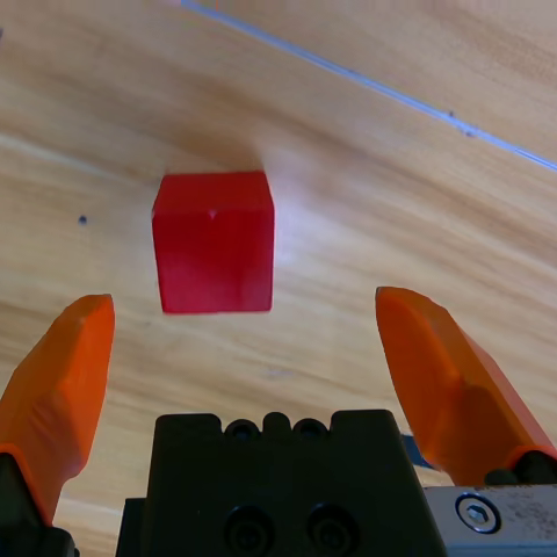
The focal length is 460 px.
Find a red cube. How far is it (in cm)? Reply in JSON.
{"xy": [214, 243], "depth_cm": 15.0}
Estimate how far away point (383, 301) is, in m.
0.132
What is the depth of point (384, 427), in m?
0.077
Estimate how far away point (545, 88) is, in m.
0.163
